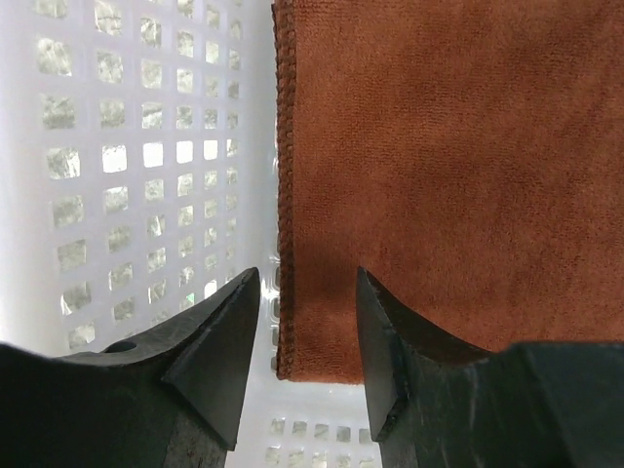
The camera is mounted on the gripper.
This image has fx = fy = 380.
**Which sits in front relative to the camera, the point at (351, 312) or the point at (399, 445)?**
the point at (399, 445)

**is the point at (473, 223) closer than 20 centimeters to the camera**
yes

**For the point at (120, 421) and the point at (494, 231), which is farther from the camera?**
the point at (494, 231)

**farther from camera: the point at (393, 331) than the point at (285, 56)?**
no

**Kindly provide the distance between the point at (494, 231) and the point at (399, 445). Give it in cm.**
8.8 centimeters

